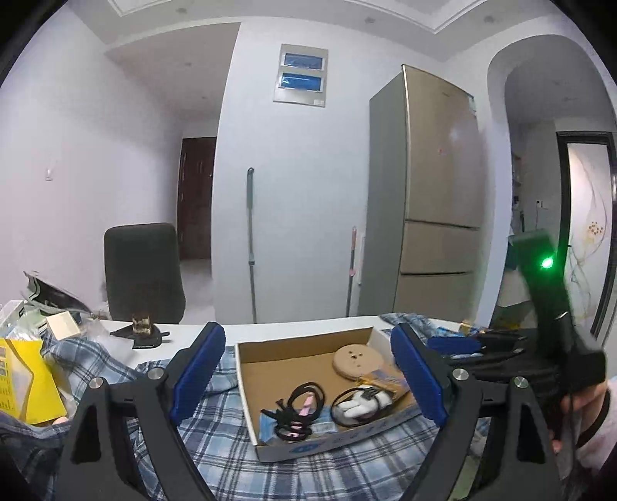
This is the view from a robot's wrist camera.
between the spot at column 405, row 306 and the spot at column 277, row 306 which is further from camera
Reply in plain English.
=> The spot at column 277, row 306, it's more distant.
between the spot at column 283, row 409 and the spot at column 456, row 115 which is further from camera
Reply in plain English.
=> The spot at column 456, row 115, it's more distant.
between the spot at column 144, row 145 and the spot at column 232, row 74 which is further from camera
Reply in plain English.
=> The spot at column 144, row 145, it's more distant.
